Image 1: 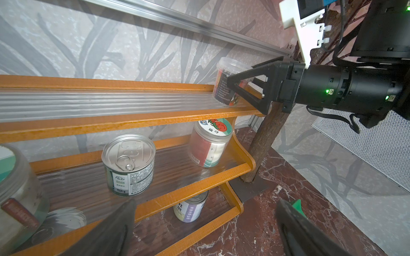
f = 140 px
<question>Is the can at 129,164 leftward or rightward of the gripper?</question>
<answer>left</answer>
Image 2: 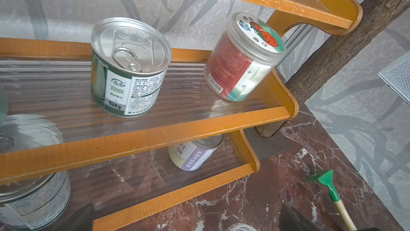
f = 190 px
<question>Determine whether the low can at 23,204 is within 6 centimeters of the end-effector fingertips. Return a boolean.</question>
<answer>false</answer>
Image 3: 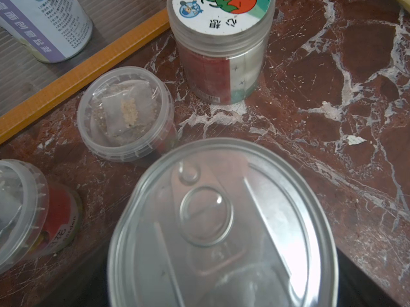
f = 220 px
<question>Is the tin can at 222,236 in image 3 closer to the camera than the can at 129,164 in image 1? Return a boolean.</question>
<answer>true</answer>
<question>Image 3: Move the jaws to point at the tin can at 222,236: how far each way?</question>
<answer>0.2 centimeters right, then 2.1 centimeters up</answer>
